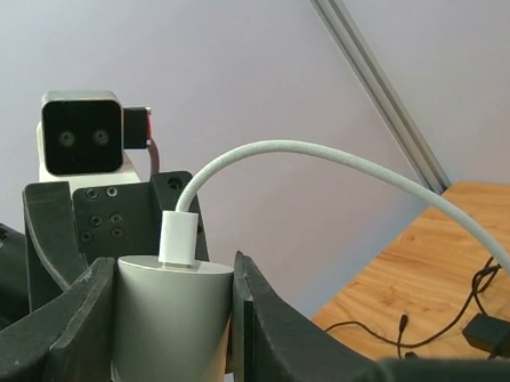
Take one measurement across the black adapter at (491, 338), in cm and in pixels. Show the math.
Actual size: about 4.1 cm
Endpoints: (484, 350), (503, 319)
Apparent size = sqrt((503 - 484)^2 + (350 - 319)^2) = 36 px
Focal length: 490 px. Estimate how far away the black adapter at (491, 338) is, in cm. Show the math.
Distance = focal length * actual size / apparent size = 490 * 4.1 / 36 = 55.8 cm
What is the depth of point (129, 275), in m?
0.128
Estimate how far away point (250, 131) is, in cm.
82.3
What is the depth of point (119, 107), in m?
0.264
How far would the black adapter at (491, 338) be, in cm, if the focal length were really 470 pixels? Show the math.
Distance = focal length * actual size / apparent size = 470 * 4.1 / 36 = 53.5 cm
